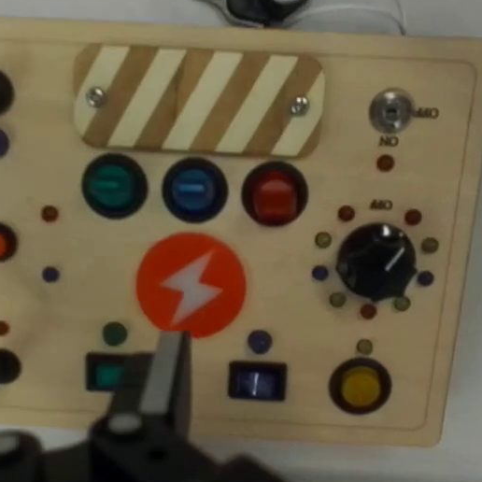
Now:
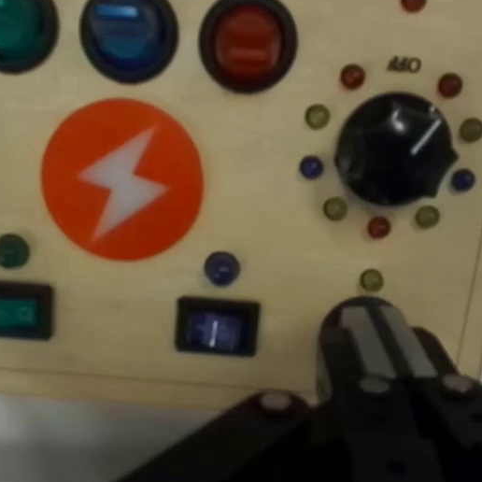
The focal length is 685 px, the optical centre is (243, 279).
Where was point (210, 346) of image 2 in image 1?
[253, 394]
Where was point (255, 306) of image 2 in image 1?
[283, 366]
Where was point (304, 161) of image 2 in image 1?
[315, 269]
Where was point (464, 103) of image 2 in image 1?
[424, 228]
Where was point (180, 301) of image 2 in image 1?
[231, 364]
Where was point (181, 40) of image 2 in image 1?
[230, 194]
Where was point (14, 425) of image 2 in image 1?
hidden
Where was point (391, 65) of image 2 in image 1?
[372, 205]
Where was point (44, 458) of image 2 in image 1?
hidden
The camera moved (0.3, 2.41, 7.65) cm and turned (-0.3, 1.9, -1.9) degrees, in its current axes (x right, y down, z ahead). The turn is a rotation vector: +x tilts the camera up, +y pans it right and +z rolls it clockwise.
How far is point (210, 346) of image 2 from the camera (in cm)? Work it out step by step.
Same point in image 1: (253, 394)
Lens distortion: small
Without the rotation = (253, 394) rotated by (0.3, -1.9, 1.9) degrees = (227, 390)
Parallax in y = 390 - 346 = 44 px
Pixels from centre = 390 - 279 = 111 px
Depth = (focal length * move down - pixels from centre * move ahead) / parallax = (685 * 2.41 - 111 * 7.65) / 44 = (1650.85 - 849.15) / 44 = 801.7 / 44 = 18.2 cm
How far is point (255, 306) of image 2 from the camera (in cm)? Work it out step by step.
Same point in image 1: (283, 366)
Lens distortion: small
Without the rotation = (283, 366) rotated by (0.3, -1.9, 1.9) degrees = (257, 363)
Parallax in y = 363 - 306 = 57 px
Pixels from centre = 363 - 279 = 84 px
Depth = (focal length * move down - pixels from centre * move ahead) / parallax = (685 * 2.41 - 84 * 7.65) / 57 = (1650.85 - 642.6) / 57 = 1008.25 / 57 = 17.7 cm
